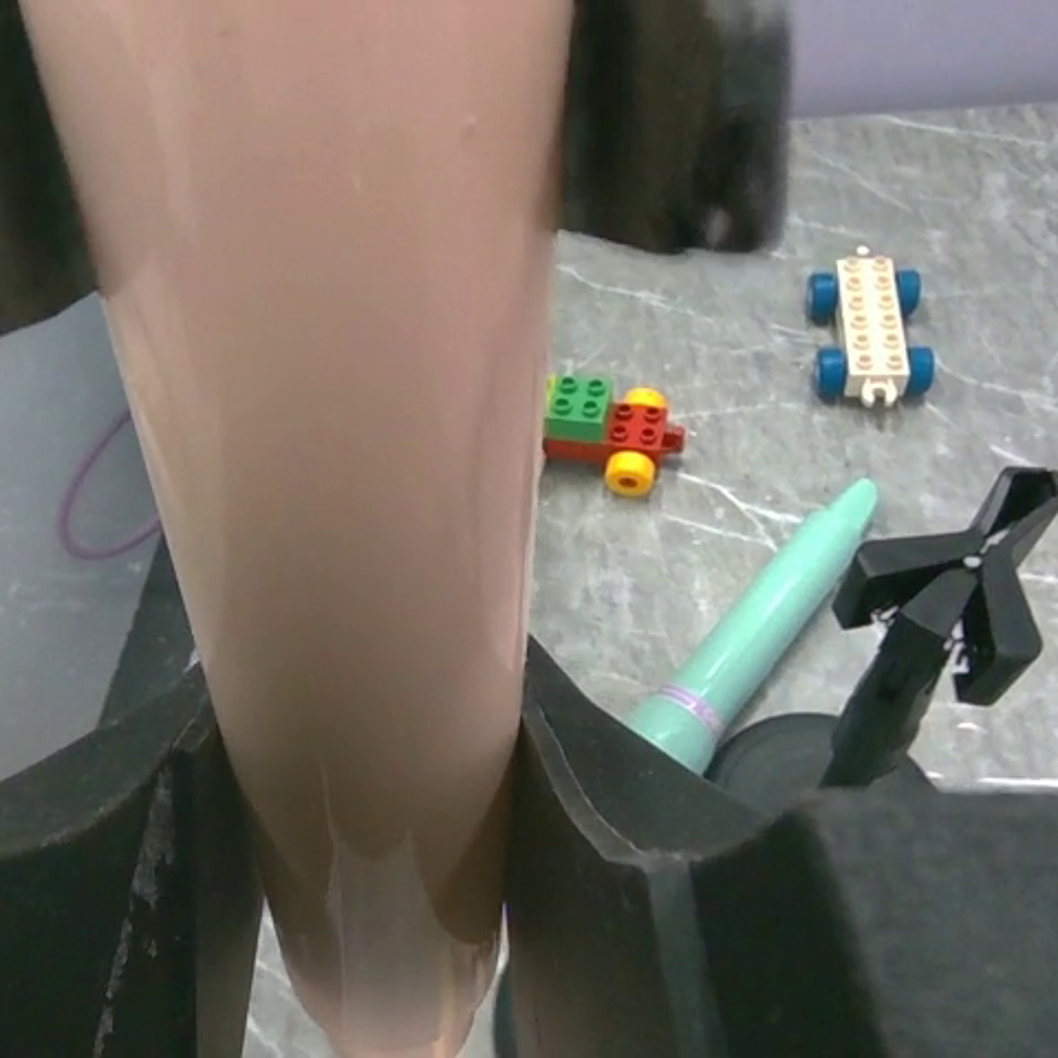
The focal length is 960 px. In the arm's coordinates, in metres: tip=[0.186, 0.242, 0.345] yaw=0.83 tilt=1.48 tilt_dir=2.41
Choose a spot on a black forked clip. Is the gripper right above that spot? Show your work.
Black forked clip: pixel (970, 576)
Going straight down, the gripper lands at: (553, 996)
Error right in the image ≈ 0.138 m
Error up in the image ≈ 0.069 m
Image right, in the arm's axes = (cos(yaw), sin(yaw)) = (cos(0.83), sin(0.83)) = (0.675, 0.738)
Image up, in the arm's axes = (-sin(yaw), cos(yaw)) = (-0.738, 0.675)
Move = error right * image right + error up * image up = 0.138 * (0.675, 0.738) + 0.069 * (-0.738, 0.675) = (0.042, 0.148) m
New position = tip + move = (0.186, 0.242) + (0.042, 0.148) = (0.228, 0.390) m
Length of the move = sqrt(0.042^2 + 0.148^2) = 0.154 m
Lined up (within 0.02 m)? 0.154 >= 0.02, so no
